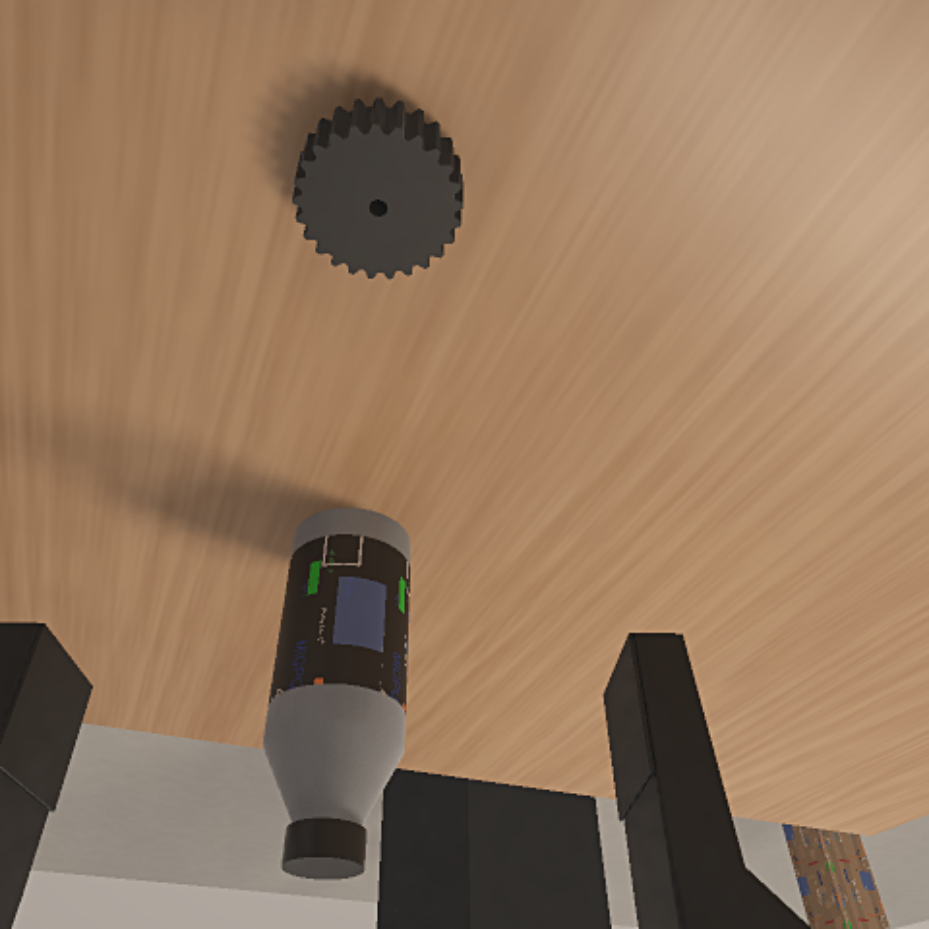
the bottle left/right from fingers: 0.9 inches to the left
the gear z-depth: 8.8 inches
fingertips to the spot at <577, 169>: 6.6 inches
fingertips → the spot at <864, 635>: 16.1 inches
remaining TCP advance to the bottle: 2.7 inches
the spot at <308, 283> left-right offset from the fingertips: 1.2 inches to the left
the spot at <308, 283> observed depth: 10.5 inches
